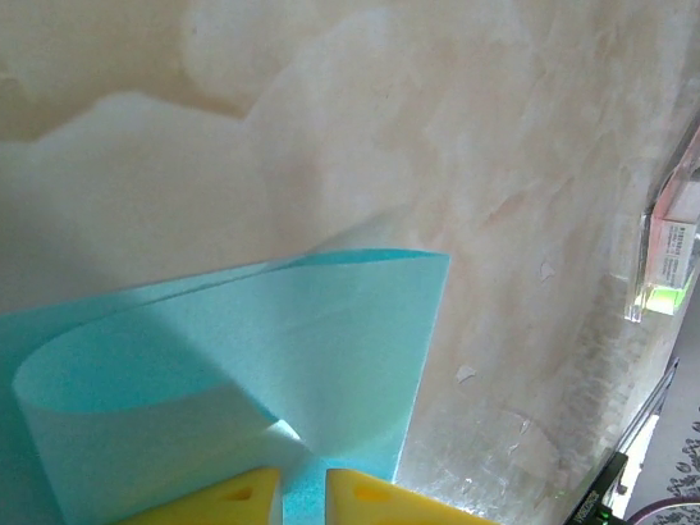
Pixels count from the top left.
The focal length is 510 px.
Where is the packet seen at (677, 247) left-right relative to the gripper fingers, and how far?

Maybe 7.9 inches to the right.

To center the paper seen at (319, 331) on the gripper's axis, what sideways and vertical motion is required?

Shift 0.1 inches to the right and 1.1 inches up.

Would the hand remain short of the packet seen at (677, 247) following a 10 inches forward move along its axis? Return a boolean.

False

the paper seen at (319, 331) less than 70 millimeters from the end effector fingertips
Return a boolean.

True

